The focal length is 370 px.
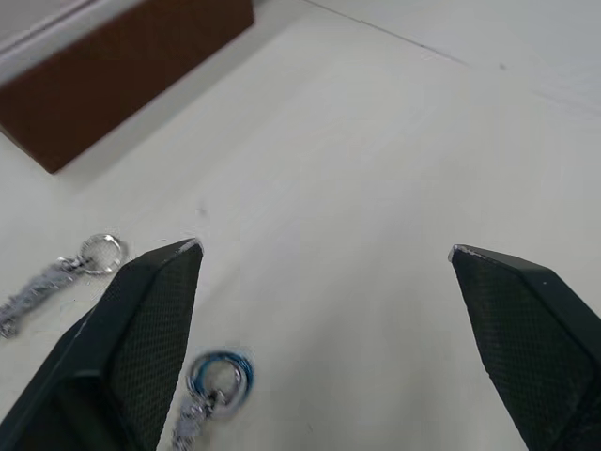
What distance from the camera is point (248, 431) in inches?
5.08

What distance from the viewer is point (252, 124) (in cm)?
21.4

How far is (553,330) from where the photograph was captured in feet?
0.21

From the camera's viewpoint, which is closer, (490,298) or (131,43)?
(490,298)

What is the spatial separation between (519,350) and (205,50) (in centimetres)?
23.1

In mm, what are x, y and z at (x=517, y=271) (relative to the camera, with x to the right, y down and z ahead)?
(45, 10, 75)

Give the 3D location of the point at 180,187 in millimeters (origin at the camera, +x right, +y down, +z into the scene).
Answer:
(-62, -19, 192)

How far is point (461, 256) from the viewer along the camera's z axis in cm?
9.7

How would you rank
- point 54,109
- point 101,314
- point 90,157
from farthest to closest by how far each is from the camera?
point 90,157
point 54,109
point 101,314

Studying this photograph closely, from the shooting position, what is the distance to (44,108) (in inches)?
6.84

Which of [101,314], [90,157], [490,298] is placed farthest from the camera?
[90,157]

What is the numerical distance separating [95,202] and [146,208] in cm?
2.9

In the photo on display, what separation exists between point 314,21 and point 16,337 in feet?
0.86

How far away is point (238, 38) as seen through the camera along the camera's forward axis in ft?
0.85

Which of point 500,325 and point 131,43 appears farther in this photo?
point 131,43

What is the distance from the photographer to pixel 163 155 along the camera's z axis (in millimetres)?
205

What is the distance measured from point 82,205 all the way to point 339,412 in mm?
159

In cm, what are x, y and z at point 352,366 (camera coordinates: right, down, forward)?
(1.9, 5.1, 13.2)

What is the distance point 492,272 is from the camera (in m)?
0.08

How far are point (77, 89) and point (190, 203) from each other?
7.9 centimetres

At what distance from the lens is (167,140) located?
0.693ft

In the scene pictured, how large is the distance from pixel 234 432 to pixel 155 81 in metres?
0.19

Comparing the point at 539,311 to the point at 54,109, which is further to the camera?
the point at 54,109
